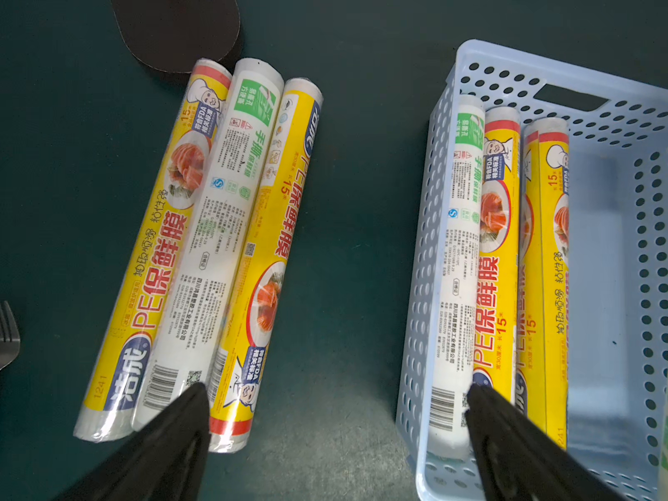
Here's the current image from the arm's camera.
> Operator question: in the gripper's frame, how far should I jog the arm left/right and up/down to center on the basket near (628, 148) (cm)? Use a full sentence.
To center the basket near (628, 148) on the tool axis, the gripper moves 31.9 cm right and 3.6 cm up.
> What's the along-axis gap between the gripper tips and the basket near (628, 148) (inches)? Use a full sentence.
The gripper's remaining advance to be level with the basket near (628, 148) is 10.2 in.
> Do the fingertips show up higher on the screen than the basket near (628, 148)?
No.
